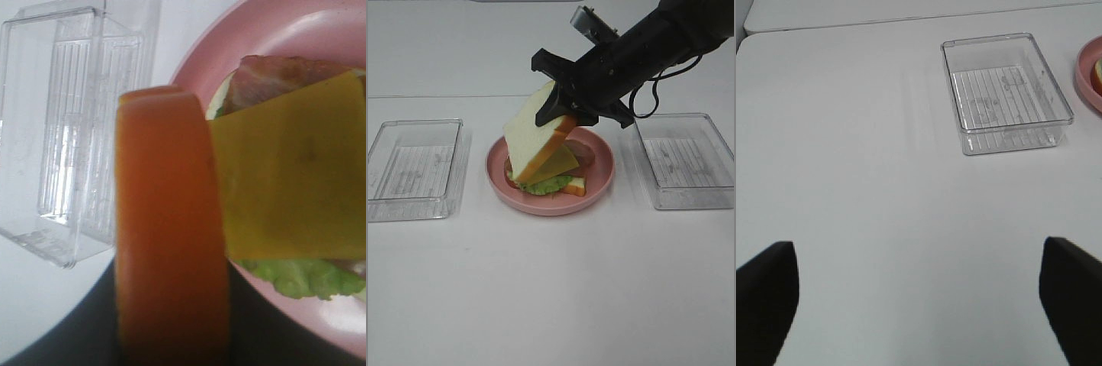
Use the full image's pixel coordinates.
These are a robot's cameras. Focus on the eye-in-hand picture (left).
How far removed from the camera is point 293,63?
235 millimetres

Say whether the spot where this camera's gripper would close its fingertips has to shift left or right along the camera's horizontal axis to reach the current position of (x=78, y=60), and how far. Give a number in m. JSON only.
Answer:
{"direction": "left", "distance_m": 0.092}

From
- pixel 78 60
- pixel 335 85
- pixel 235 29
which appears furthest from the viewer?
pixel 78 60

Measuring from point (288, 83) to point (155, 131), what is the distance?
167mm

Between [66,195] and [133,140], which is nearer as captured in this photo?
[133,140]

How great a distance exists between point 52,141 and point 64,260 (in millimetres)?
139

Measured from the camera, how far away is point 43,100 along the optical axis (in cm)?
46.0

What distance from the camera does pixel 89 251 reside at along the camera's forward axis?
36.8cm

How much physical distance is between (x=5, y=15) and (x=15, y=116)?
0.416ft

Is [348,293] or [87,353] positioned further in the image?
[348,293]

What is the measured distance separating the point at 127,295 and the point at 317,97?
0.505 feet

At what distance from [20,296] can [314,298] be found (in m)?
0.340

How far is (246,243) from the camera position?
0.684ft

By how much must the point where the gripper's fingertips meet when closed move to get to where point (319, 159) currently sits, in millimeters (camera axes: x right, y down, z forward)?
(60, -40, 78)

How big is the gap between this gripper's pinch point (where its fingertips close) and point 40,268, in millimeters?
368

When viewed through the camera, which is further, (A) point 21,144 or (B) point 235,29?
(A) point 21,144

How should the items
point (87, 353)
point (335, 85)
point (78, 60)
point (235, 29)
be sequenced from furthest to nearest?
1. point (78, 60)
2. point (235, 29)
3. point (335, 85)
4. point (87, 353)

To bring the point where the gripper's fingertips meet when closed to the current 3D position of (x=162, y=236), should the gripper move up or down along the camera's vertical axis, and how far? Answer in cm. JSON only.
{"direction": "up", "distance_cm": 2.1}

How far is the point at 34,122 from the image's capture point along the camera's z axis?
46.6cm

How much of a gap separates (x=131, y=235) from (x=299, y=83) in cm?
17.8

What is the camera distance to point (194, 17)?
1.034 ft

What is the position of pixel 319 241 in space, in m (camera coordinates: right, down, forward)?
(0.056, 0.024, 0.194)

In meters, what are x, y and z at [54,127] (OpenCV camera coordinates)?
(-0.124, -0.054, 0.445)

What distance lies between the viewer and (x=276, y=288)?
0.241 m

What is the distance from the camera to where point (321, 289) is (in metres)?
0.226

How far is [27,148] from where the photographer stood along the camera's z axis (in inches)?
18.55

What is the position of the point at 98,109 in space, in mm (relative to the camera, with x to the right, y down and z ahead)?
(-68, -60, 372)
